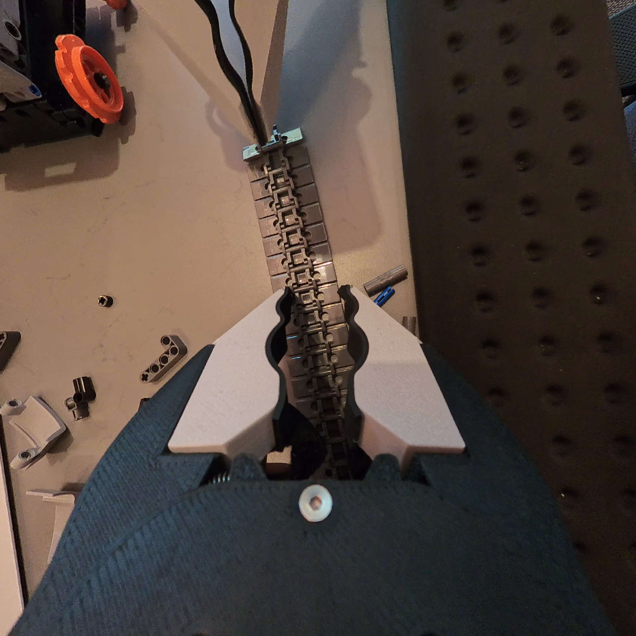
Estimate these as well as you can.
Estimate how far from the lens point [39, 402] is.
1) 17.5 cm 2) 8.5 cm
1
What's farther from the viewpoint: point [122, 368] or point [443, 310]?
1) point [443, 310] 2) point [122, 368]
2
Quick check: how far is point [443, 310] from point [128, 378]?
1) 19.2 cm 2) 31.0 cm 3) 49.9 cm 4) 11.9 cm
1
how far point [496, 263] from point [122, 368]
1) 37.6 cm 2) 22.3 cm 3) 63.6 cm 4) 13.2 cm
2
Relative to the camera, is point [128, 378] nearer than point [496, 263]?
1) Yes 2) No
2
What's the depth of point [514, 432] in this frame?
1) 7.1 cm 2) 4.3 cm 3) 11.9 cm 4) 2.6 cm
3
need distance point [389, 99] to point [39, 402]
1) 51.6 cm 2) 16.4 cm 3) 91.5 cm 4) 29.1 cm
4
